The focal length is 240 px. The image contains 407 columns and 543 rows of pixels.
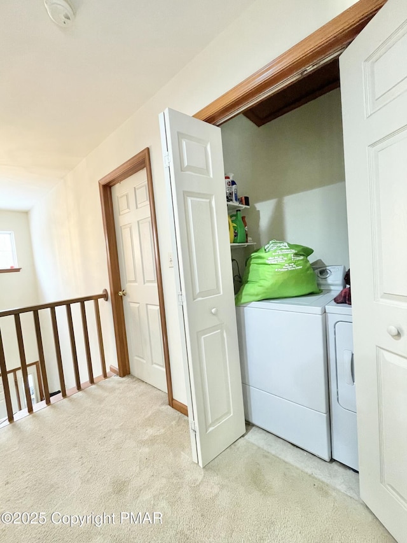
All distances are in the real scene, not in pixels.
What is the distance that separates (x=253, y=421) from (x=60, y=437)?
1415 millimetres

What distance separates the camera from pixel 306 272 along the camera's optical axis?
1.55 metres

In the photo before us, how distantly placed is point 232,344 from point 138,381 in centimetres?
147

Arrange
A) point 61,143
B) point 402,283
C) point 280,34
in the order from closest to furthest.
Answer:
point 402,283 → point 280,34 → point 61,143

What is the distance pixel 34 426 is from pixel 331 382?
2.22m

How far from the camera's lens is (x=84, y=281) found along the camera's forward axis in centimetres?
306

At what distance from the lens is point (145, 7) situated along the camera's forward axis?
1.15 m

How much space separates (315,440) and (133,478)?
106 cm

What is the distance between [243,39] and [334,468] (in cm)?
235

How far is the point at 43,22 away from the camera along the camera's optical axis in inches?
45.6

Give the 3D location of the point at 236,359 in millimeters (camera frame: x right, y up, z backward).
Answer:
(212, -572, -1546)

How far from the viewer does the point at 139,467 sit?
4.66ft

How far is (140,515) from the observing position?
3.76 feet

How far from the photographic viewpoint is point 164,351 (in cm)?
197

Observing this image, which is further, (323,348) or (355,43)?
(323,348)

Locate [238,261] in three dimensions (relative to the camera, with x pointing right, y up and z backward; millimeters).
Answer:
(304, 88, -2059)

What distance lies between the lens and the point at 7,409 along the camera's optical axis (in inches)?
76.9

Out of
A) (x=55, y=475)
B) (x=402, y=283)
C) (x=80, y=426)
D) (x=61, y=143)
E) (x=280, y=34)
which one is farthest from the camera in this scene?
(x=61, y=143)

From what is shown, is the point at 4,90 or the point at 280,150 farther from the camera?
the point at 280,150

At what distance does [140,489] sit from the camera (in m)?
1.28

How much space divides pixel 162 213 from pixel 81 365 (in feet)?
9.50

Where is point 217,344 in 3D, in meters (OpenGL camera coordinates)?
(0.08, -0.44, -1.44)

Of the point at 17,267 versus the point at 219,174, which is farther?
the point at 17,267
